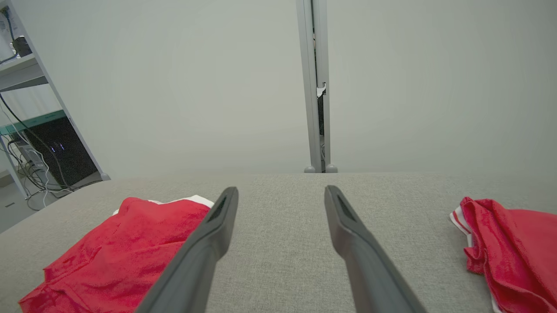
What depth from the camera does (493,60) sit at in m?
0.493

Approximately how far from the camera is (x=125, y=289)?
0.648 ft

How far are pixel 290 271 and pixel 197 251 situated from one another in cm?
18.7

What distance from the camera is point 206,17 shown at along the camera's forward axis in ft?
1.945

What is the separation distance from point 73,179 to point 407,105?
178.0 centimetres

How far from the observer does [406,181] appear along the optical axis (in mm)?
367

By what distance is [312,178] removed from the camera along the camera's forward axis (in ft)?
1.389

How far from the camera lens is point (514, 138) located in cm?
55.8

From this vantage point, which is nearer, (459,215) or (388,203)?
(459,215)

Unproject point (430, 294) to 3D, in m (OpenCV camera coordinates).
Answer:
(0.141, 0.112, 0.192)

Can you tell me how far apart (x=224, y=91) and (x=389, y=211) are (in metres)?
0.598

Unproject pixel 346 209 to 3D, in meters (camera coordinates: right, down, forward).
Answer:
(0.029, 0.015, 0.092)

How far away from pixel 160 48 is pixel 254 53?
308 millimetres

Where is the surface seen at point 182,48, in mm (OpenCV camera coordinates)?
(-291, -386, 648)

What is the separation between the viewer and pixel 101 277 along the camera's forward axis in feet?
0.663

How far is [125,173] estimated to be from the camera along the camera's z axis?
37.80 inches

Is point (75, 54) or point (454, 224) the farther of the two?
point (75, 54)

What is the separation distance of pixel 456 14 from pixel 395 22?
133mm

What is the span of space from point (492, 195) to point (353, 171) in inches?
16.99

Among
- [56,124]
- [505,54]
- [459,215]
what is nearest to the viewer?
[459,215]

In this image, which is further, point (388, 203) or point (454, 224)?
point (388, 203)

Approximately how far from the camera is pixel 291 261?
0.246 m

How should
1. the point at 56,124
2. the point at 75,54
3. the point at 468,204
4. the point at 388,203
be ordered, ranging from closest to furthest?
the point at 468,204
the point at 388,203
the point at 75,54
the point at 56,124
